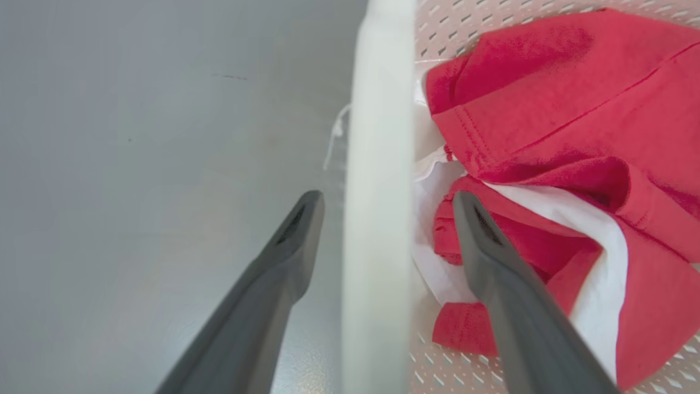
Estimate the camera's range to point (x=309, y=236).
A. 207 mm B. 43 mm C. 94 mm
C
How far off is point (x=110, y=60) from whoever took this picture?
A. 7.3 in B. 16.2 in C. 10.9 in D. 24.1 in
A
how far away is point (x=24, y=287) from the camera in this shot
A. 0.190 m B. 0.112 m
A
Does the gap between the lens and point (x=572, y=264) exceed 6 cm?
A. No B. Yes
B
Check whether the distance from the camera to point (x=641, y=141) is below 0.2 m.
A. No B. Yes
B
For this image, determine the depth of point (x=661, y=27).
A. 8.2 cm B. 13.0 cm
B
